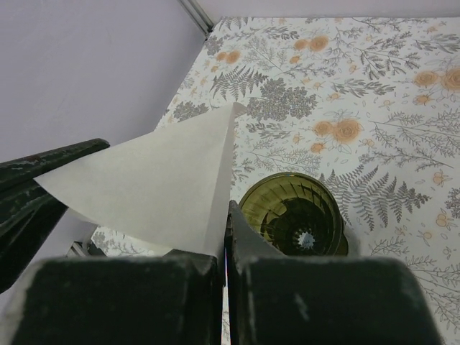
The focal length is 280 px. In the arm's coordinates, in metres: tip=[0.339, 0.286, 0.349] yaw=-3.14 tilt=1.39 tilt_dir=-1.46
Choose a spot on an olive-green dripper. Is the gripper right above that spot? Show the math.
Olive-green dripper: pixel (290, 208)
Spot straight below the gripper: (224, 206)
Gap right in the picture ≈ -0.014 m (as if seen from straight overhead; perspective puts the point's pixel right of the landing spot)
Gap up in the picture ≈ 0.054 m
Picture right, in the arm's axes = (cos(yaw), sin(yaw)) = (cos(-3.14), sin(-3.14)) = (-1.000, -0.002)
Picture up, in the arm's axes = (-sin(yaw), cos(yaw)) = (0.002, -1.000)
Move = gap right × picture right + gap up × picture up = -0.014 × (-1.000, -0.002) + 0.054 × (0.002, -1.000) = (0.014, -0.054) m
Target = tip + move = (0.339, 0.286) + (0.014, -0.054) = (0.353, 0.232) m
Distance to move = √(0.014² + (-0.054)²) = 0.056 m
Lined up (within 0.02 m)? 0.056 ≥ 0.02, so no
